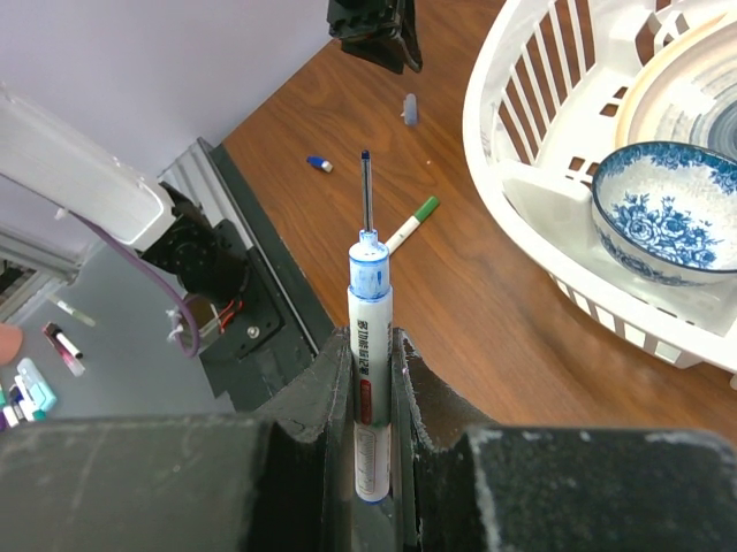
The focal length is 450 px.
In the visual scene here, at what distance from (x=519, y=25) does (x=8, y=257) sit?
2.443ft

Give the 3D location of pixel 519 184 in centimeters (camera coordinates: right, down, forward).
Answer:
(11.0, -7.6, 35.0)

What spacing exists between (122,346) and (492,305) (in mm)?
499

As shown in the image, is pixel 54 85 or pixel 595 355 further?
pixel 54 85

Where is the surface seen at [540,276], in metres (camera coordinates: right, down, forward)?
(0.149, -0.006, 0.413)

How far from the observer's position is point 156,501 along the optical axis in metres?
0.03

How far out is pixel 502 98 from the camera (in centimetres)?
34.7

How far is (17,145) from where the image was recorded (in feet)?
1.08

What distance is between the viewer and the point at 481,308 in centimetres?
42.7

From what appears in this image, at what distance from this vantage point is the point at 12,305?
0.77 m

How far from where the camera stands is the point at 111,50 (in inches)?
22.75

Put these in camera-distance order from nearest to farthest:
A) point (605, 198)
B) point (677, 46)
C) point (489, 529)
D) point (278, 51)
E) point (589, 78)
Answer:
point (489, 529) → point (605, 198) → point (677, 46) → point (589, 78) → point (278, 51)

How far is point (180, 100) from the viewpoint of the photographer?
0.67 m

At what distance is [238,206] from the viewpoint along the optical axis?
632 mm

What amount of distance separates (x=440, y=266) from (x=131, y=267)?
48.2 centimetres

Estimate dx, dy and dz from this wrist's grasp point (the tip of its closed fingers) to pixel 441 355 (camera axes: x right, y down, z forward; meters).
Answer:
(0.061, 0.051, 0.277)

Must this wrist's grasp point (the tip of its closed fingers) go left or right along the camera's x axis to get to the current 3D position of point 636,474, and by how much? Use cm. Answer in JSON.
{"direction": "right", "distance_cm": 2.0}

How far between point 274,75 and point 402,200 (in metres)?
0.36

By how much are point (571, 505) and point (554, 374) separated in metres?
0.38

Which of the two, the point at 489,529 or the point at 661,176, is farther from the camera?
the point at 661,176

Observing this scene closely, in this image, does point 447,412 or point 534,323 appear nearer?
point 447,412

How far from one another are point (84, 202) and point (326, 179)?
27.6cm

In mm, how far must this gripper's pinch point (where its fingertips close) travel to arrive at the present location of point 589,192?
241

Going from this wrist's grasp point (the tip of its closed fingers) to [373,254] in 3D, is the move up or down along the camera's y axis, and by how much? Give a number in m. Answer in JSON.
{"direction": "up", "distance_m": 0.025}

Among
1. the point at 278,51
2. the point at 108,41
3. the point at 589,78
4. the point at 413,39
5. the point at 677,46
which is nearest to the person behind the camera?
the point at 677,46

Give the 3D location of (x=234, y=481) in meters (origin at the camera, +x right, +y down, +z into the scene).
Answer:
(-0.011, 0.015, 0.034)

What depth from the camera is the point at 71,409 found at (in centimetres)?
61.0
